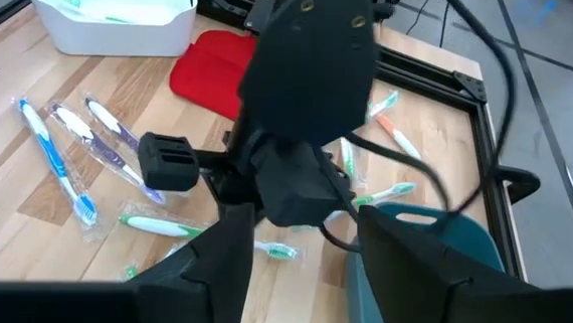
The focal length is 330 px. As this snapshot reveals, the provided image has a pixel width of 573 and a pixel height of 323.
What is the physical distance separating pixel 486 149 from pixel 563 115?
2.448 m

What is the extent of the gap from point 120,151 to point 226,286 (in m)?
0.354

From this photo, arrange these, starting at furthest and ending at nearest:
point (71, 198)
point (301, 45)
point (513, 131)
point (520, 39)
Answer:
point (520, 39) > point (513, 131) > point (71, 198) > point (301, 45)

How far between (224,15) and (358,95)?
0.460 metres

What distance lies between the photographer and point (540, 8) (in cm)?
332.6

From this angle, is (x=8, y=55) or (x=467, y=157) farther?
(x=467, y=157)

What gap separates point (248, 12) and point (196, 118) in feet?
0.768

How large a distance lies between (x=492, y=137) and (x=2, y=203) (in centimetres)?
67.0

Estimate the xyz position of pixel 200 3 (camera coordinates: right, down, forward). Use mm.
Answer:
(-143, -263, 537)

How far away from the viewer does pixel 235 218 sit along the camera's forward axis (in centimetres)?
9.1

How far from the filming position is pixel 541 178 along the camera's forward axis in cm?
188.2

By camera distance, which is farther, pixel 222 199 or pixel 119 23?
pixel 119 23

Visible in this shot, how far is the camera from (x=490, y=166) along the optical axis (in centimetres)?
49.3

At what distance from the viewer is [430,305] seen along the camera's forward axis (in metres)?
0.065

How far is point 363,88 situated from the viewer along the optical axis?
0.159 m

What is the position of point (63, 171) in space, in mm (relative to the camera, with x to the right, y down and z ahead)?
(-237, 11, 337)

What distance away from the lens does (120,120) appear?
0.396m

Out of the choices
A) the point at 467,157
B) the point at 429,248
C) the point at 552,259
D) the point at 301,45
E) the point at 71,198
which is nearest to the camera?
the point at 429,248

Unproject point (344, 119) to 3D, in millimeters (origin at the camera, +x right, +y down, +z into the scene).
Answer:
(29, -21, 167)

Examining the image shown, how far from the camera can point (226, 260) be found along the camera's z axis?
2.78 inches

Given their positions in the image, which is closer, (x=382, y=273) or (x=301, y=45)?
(x=382, y=273)

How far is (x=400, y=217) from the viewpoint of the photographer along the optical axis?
1.171 ft

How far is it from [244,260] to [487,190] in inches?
19.90
